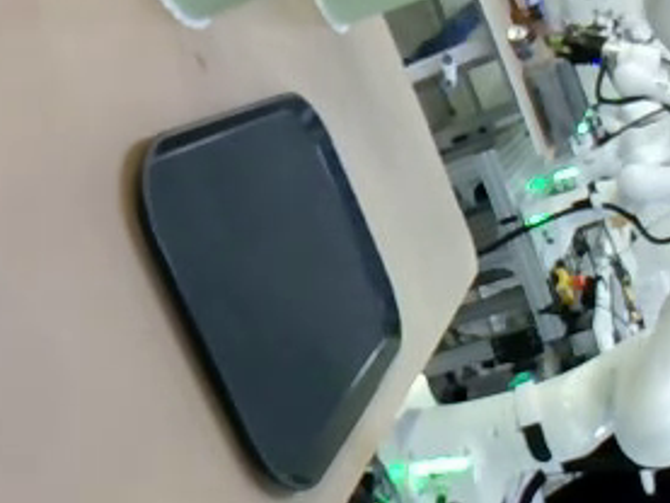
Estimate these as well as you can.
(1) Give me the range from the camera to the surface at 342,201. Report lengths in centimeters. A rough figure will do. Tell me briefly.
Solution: The distance from the camera to the surface at 342,201 is 84 cm.
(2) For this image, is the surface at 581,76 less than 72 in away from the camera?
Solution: no
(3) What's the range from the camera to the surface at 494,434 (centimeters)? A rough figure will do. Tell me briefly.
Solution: The camera is separated from the surface at 494,434 by 107 cm.
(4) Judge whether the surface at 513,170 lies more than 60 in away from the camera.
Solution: yes
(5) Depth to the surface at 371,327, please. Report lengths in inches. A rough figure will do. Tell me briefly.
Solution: The surface at 371,327 is at a depth of 32 in.
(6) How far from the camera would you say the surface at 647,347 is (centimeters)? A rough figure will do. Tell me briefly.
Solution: The distance from the camera to the surface at 647,347 is 98 cm.
